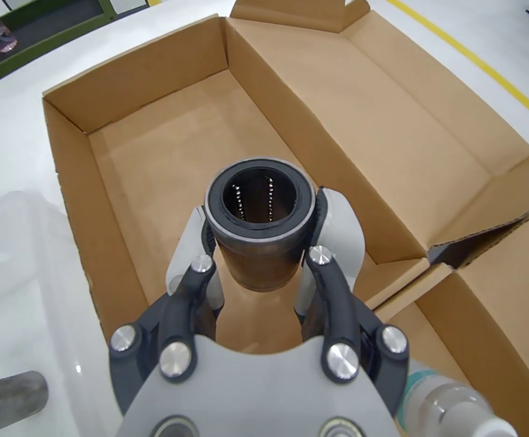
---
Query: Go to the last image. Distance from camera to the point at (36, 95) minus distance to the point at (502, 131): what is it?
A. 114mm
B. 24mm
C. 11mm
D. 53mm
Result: D.
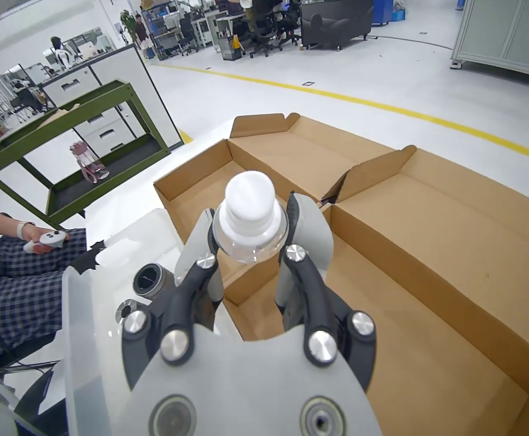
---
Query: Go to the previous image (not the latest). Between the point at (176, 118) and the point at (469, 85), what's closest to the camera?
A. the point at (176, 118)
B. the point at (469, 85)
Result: A.
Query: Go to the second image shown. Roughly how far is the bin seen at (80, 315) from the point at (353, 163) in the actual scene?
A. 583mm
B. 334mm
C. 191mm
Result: A.
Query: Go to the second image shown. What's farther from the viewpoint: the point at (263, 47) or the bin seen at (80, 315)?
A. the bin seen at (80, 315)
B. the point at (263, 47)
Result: B.
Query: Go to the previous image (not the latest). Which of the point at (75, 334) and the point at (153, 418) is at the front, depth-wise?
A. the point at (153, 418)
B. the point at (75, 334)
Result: A.
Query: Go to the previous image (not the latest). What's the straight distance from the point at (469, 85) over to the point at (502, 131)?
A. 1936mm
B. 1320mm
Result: B.
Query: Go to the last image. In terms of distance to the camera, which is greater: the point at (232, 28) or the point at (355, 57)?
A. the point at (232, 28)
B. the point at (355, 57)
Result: A.
